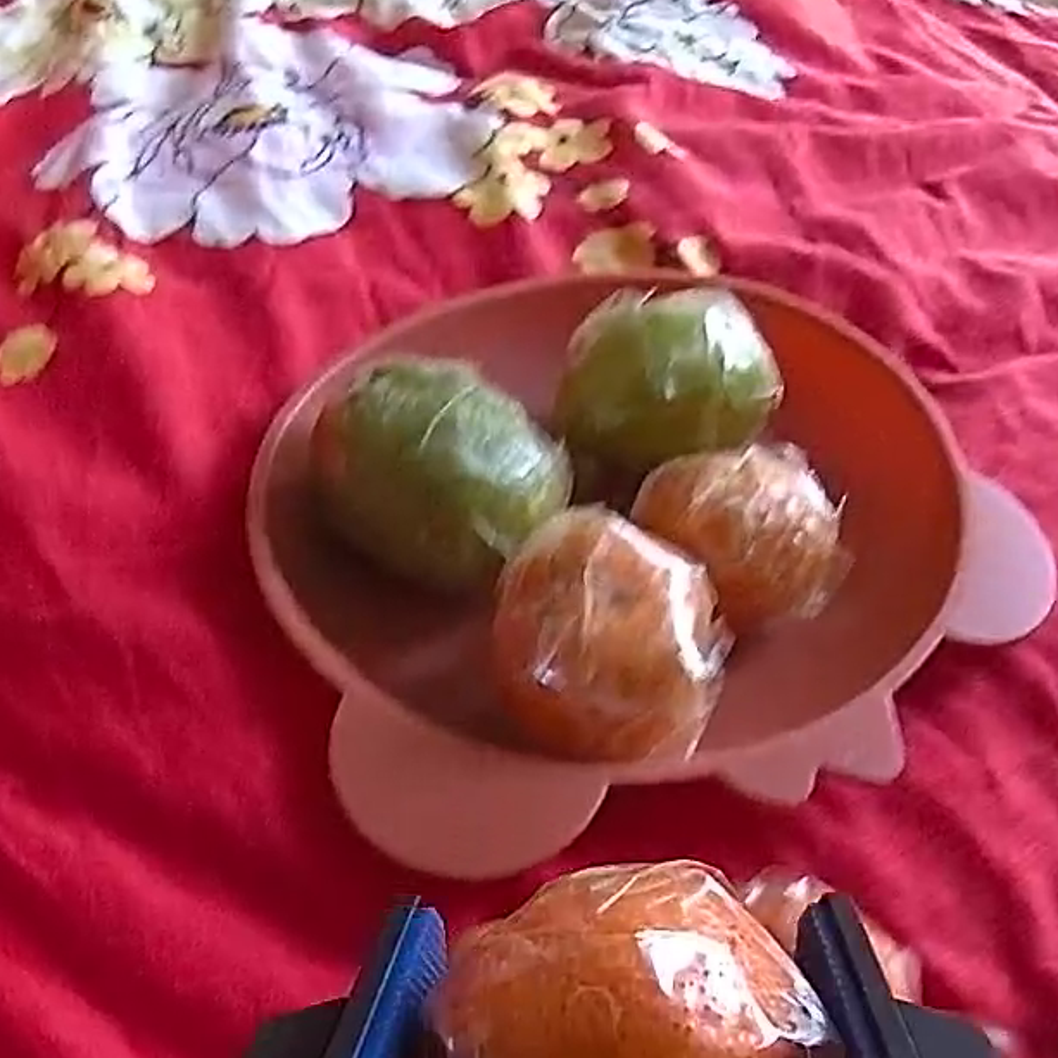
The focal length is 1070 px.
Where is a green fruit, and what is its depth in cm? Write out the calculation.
Pixel: (437, 470)
Opposite edges: (358, 550), (505, 392)
Span in the image = √((505 − 358)² + (550 − 392)²) = 216 px
True span ≈ 4.1 cm
Depth = focal length × true span / span in the image = 1070 × 4.1 / 216 = 20.3 cm
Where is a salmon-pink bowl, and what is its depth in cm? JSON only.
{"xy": [437, 780], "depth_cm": 17.6}
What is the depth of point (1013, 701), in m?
0.215
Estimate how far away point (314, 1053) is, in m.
0.090
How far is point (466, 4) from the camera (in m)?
0.395
